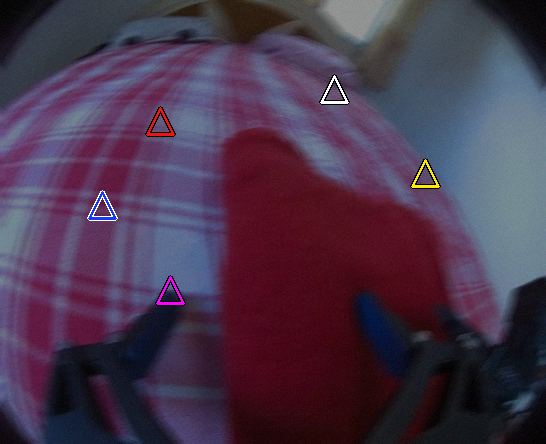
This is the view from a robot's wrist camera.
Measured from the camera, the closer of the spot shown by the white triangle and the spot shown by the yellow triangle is the spot shown by the yellow triangle.
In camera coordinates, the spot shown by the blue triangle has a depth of 11.6 centimeters.
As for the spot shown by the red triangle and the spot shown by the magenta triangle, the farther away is the spot shown by the red triangle.
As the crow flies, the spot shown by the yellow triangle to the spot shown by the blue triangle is 73.5 centimeters.
